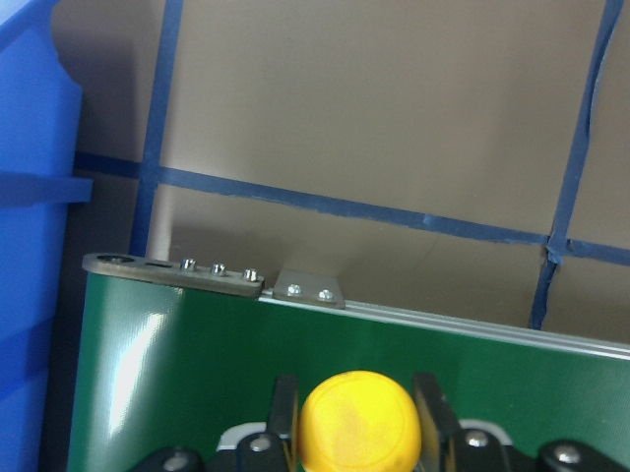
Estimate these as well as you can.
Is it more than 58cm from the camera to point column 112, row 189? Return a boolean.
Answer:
false
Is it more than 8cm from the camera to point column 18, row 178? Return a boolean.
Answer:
true
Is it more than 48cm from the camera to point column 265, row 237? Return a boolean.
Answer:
false
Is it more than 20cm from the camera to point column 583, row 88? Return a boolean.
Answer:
true
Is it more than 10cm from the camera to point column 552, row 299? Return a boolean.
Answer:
true
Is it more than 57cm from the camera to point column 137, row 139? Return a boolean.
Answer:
false
